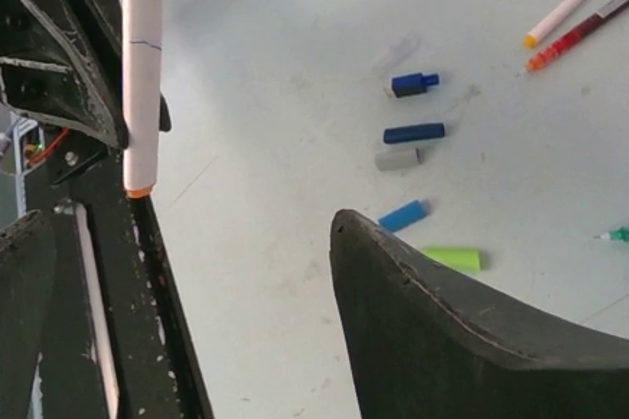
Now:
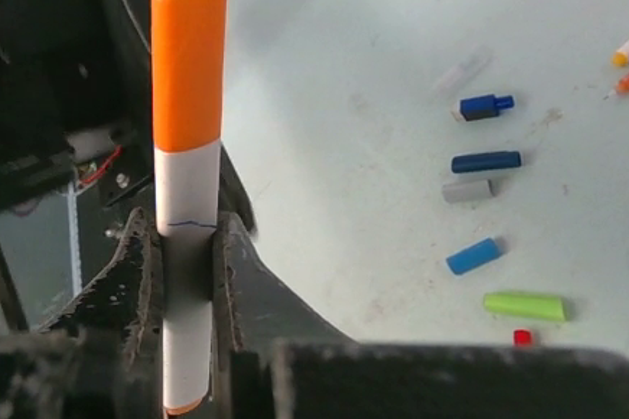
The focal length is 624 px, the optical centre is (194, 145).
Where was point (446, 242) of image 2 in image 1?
[377, 205]
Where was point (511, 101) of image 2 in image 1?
[436, 79]
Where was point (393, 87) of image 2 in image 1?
[331, 68]
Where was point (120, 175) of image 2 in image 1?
[69, 153]
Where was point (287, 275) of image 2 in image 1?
[232, 241]
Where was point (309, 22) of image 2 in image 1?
[253, 9]
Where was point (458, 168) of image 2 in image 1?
[389, 139]
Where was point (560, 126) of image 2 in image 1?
[479, 100]
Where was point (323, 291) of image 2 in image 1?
[266, 254]
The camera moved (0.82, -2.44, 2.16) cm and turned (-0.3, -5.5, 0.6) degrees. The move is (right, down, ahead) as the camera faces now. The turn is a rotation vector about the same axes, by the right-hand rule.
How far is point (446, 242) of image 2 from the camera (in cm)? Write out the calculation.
Match in image 1: (377, 205)
Lens distortion: small
Without the rotation = (377, 205) rotated by (0.3, 5.5, -0.6) degrees = (445, 201)
Disparity in y = 201 - 242 = -41 px
Pixels from centre = 201 - 145 = 56 px
Depth = (focal length * move down - pixels from centre * move ahead) / disparity = (624 * (-2.44) - 56 * 2.16) / (-41) = (-1522.56 - 120.96) / (-41) = -1643.52 / (-41) = 40.1 cm
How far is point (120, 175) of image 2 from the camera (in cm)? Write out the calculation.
Match in image 1: (69, 153)
Lens distortion: small
Without the rotation = (69, 153) rotated by (0.3, 5.5, -0.6) degrees = (130, 151)
Disparity in y = 151 - 175 = -24 px
Pixels from centre = 151 - 145 = 6 px
Depth = (focal length * move down - pixels from centre * move ahead) / disparity = (624 * (-2.44) - 6 * 2.16) / (-24) = (-1522.56 - 12.96) / (-24) = -1535.52 / (-24) = 64.0 cm
